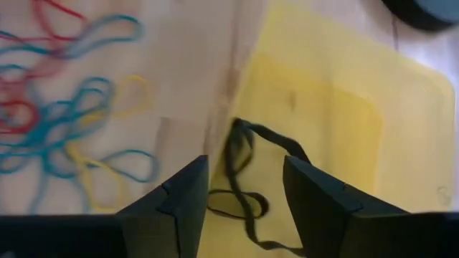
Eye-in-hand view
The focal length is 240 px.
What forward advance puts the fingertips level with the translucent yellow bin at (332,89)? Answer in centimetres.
~16.6 centimetres
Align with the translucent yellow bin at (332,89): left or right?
right
